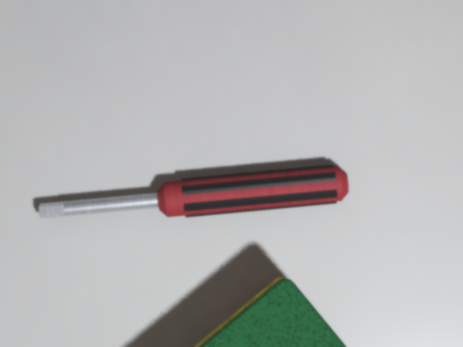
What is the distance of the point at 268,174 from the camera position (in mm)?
422

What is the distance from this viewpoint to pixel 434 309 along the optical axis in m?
0.429

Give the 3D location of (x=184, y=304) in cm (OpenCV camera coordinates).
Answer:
(-1.9, 5.2, 43.0)

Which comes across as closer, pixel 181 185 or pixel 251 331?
pixel 251 331

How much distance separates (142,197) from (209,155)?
3.3 cm

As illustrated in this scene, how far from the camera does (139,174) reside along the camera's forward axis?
434 mm

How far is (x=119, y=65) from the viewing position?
0.438 meters

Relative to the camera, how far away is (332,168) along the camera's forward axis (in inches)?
16.63

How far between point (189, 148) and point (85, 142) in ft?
0.139

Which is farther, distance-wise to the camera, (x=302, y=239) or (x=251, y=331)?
(x=302, y=239)

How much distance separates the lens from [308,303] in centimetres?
39.2

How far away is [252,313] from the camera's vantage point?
0.392m

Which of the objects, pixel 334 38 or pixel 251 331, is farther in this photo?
pixel 334 38

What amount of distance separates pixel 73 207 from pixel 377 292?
12.5 centimetres

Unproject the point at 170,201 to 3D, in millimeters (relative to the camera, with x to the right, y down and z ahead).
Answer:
(-24, 11, 419)

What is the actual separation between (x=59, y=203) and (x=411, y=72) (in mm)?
150

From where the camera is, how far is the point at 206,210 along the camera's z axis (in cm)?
42.2
